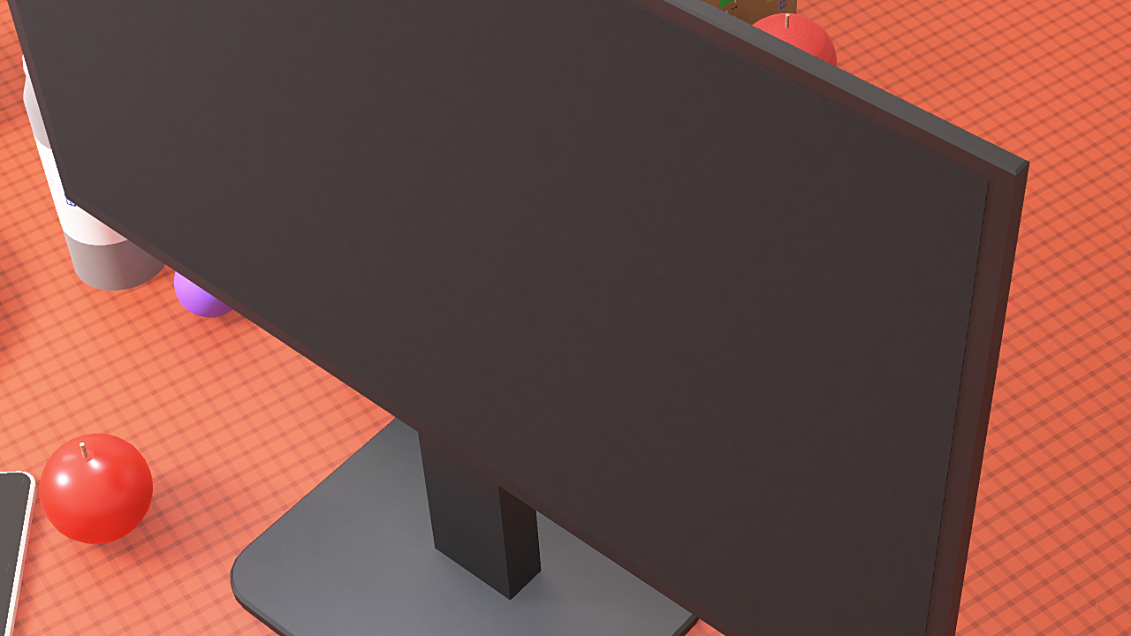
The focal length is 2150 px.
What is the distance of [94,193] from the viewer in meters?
1.165

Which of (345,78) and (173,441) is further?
(173,441)

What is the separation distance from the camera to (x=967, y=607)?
3.732 feet

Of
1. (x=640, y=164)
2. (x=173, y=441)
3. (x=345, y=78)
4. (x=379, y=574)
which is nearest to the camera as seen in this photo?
(x=640, y=164)

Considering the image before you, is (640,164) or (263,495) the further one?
(263,495)

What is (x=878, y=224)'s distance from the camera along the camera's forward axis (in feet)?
2.395

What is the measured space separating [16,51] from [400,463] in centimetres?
47.9

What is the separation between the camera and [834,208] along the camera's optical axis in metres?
0.741

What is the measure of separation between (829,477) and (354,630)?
374 millimetres

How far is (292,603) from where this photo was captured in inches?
45.11

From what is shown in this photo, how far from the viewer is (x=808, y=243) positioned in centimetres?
76.2

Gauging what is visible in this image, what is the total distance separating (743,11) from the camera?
56.22 inches

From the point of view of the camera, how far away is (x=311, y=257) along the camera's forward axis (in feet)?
3.394

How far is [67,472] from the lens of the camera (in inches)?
45.53

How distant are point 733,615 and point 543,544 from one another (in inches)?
8.67

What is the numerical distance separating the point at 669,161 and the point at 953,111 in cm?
65.3

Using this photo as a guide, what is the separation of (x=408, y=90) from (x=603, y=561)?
0.363 metres

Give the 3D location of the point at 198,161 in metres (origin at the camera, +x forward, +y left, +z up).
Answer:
(1.055, 0.180, 0.077)

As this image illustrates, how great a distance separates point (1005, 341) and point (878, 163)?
0.578 meters

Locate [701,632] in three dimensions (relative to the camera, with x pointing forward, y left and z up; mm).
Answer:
(1134, -72, -166)

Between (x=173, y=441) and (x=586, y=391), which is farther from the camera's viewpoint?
(x=173, y=441)

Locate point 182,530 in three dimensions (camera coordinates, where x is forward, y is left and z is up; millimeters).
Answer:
(1195, 213, -118)

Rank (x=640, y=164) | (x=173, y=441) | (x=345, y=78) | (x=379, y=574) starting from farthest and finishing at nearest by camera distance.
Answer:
1. (x=173, y=441)
2. (x=379, y=574)
3. (x=345, y=78)
4. (x=640, y=164)
